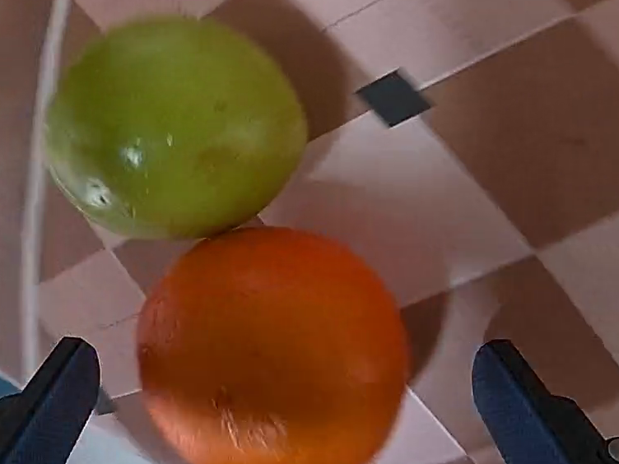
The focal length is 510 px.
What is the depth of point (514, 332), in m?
0.118
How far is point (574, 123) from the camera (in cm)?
10.9
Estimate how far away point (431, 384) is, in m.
0.127
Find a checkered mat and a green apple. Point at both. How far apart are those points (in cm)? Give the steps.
Checkered mat: pixel (535, 41), depth ≈ 11.0 cm
Green apple: pixel (177, 127), depth ≈ 9.7 cm
Difference across the image ≈ 8.6 cm
Depth difference = 11.0 - 9.7 = 1.3 cm
Straight-line distance = sqrt(difference across the image^2 + depth difference^2) = sqrt(8.6^2 + 1.3^2) = 8.7 cm
